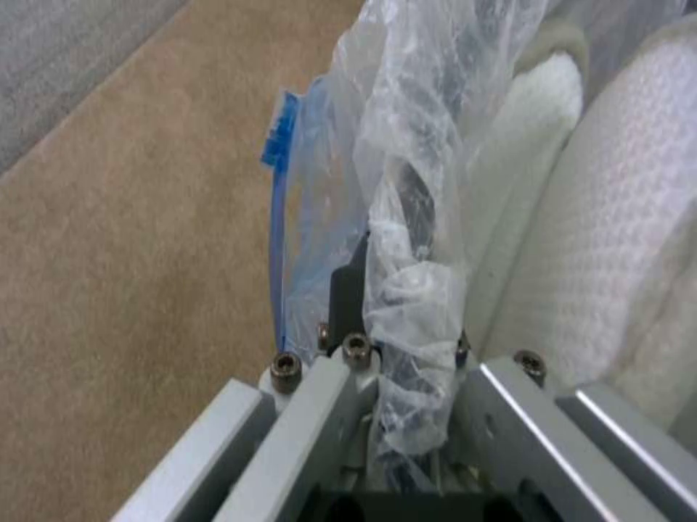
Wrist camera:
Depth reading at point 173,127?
Seen from the camera, point 173,127 lies at a depth of 38.6 centimeters.
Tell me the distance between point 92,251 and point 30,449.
In the real scene, point 92,251 and point 30,449 are separated by 13.0 centimeters, point to point.
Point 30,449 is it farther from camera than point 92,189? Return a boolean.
False
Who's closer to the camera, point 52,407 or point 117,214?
The nearer to the camera, of point 52,407 and point 117,214, is point 52,407.
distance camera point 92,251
Measured from the camera, point 92,251 is 32.7 centimeters away.
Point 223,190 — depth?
Point 223,190 appears at a camera distance of 37.8 centimeters.
